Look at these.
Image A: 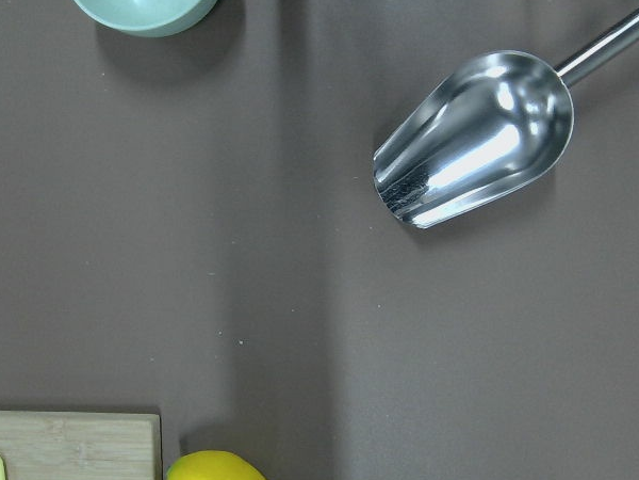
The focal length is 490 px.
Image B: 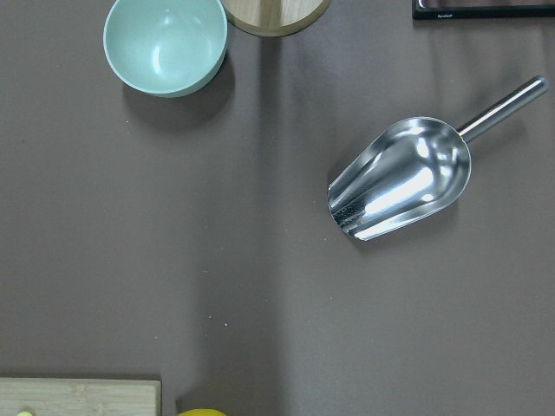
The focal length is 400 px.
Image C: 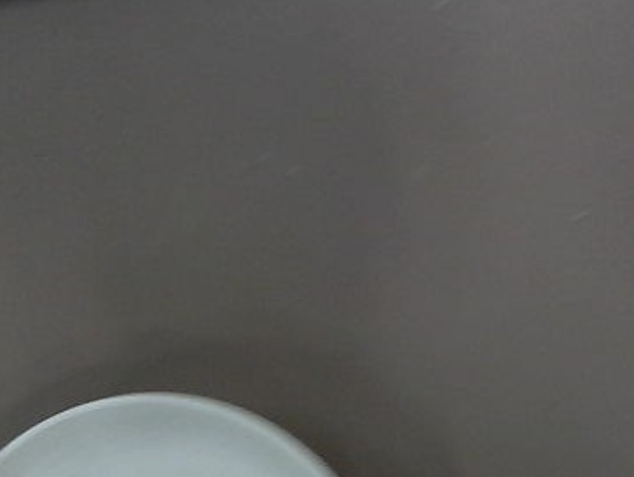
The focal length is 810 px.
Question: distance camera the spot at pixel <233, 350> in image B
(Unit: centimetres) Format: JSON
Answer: {"answer_cm": 43.5}

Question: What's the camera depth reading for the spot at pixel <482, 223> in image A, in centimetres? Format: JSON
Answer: {"answer_cm": 38.7}

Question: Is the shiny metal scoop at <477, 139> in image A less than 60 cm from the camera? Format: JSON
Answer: {"answer": true}

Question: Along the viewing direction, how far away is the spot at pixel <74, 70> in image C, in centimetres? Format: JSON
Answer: {"answer_cm": 36.2}

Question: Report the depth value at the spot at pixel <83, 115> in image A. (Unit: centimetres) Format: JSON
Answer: {"answer_cm": 43.3}

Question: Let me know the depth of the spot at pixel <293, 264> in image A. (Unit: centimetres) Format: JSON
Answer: {"answer_cm": 40.6}

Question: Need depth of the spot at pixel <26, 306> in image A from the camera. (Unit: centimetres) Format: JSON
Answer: {"answer_cm": 43.6}

